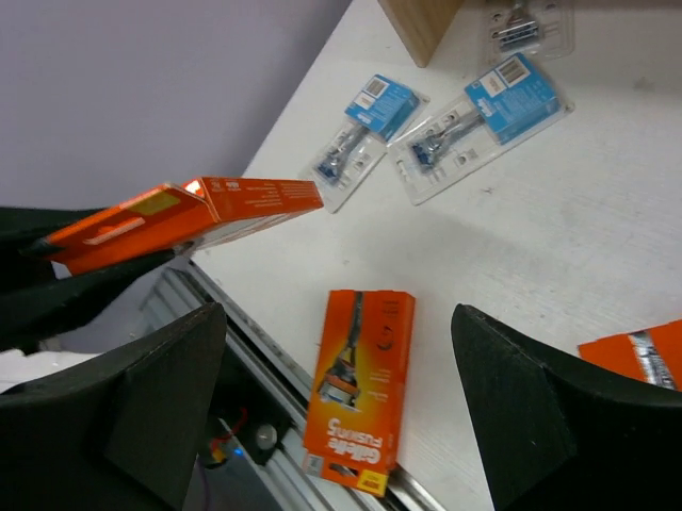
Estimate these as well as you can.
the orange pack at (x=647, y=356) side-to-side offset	Right: 0.23 m.
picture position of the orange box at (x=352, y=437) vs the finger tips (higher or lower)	Lower.
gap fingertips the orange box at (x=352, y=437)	0.32 m.
